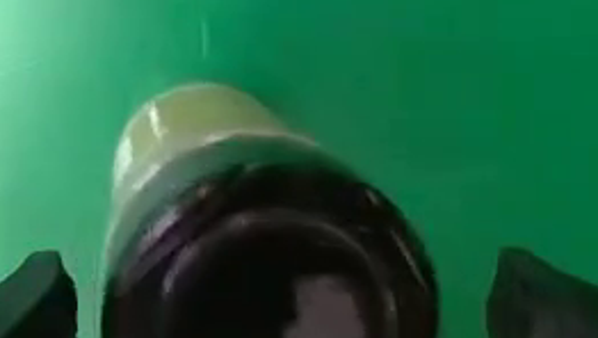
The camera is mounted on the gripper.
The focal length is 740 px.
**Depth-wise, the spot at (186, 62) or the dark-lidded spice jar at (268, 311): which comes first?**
dark-lidded spice jar at (268, 311)

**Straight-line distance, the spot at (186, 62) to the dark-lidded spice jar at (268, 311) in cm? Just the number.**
11.0

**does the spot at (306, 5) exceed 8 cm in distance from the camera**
yes

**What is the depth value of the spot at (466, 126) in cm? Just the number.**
21.3

